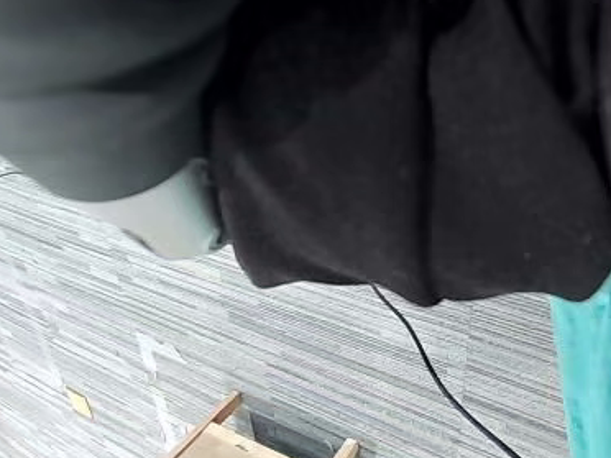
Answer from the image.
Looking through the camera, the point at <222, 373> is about 126.0 centimeters away.
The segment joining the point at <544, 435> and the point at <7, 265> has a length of 153.8 centimeters.
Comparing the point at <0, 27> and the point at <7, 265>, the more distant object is the point at <7, 265>.
